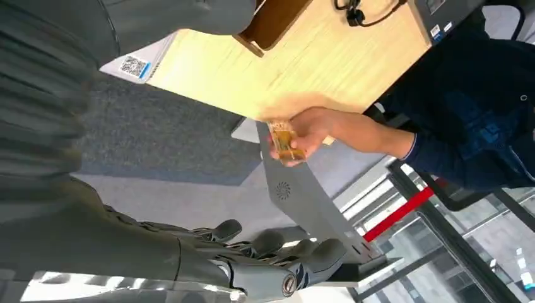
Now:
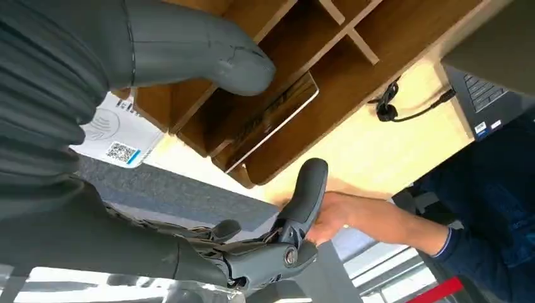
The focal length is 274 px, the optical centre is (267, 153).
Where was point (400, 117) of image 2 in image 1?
[367, 21]
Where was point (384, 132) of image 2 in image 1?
[354, 41]
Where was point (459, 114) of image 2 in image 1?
[416, 18]
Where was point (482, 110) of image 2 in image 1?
[436, 12]
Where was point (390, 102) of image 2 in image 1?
[358, 7]
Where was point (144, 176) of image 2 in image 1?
[125, 143]
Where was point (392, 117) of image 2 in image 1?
[360, 21]
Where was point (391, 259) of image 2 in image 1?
[369, 193]
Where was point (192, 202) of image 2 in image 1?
[177, 163]
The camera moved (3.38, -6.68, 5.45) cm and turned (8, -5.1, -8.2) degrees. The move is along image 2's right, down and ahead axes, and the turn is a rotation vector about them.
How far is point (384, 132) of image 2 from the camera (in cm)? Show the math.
Match in image 1: (354, 41)
Lens distortion: small
Corrected for the turn = (354, 41) rotated by (-8, 5.1, 8.2) degrees = (390, 95)
Disparity in y = 95 - 132 = -37 px
Pixels from centre = 95 - 153 = -58 px
Depth = (focal length * move down - pixels from centre * move ahead) / disparity = (274 * (-6.68) - (-58) * 5.45) / (-37) = (-1830.32 - (-316.1)) / (-37) = -1514.22 / (-37) = 40.9 cm
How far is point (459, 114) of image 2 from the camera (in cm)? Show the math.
Match in image 1: (416, 18)
Lens distortion: small
Corrected for the turn = (416, 18) rotated by (-8, 5.1, 8.2) degrees = (456, 80)
Disparity in y = 80 - 114 = -34 px
Pixels from centre = 80 - 153 = -73 px
Depth = (focal length * move down - pixels from centre * move ahead) / disparity = (274 * (-6.68) - (-73) * 5.45) / (-34) = (-1830.32 - (-397.85)) / (-34) = -1432.47 / (-34) = 42.1 cm
